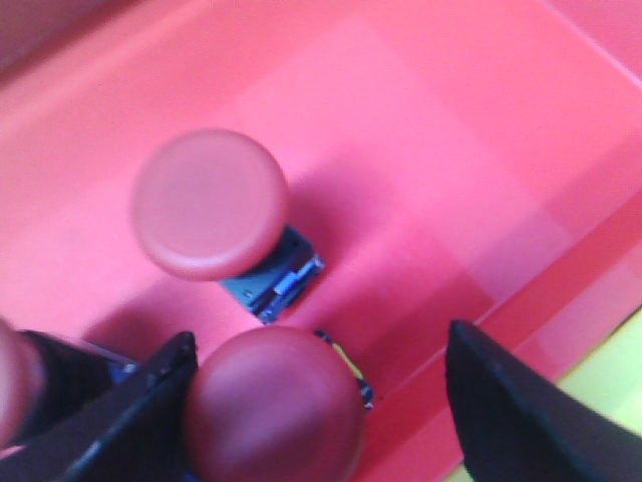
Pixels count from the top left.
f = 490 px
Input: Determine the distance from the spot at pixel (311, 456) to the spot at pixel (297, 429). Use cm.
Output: 0.5 centimetres
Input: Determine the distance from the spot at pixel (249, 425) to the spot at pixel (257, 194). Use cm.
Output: 5.3 centimetres
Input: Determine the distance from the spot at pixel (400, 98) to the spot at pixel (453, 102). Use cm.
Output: 2.2 centimetres
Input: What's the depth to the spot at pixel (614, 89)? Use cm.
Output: 20.4 centimetres
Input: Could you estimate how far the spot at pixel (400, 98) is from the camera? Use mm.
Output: 209 millimetres
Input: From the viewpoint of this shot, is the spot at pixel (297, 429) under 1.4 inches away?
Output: no
